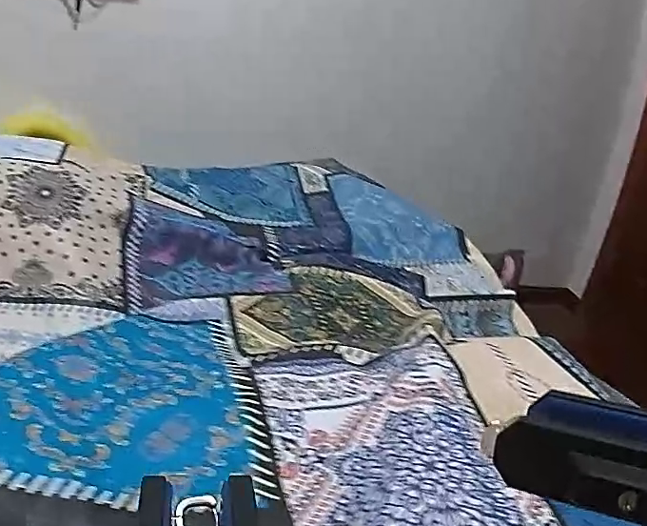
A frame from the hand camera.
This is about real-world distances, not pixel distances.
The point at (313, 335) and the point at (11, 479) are 0.335m apart.
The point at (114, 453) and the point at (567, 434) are 0.291m apart.
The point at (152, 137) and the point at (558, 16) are 1.442m apart.
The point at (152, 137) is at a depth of 1.511m.
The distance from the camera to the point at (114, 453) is 0.335m.
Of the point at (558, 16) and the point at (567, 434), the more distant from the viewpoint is the point at (558, 16).
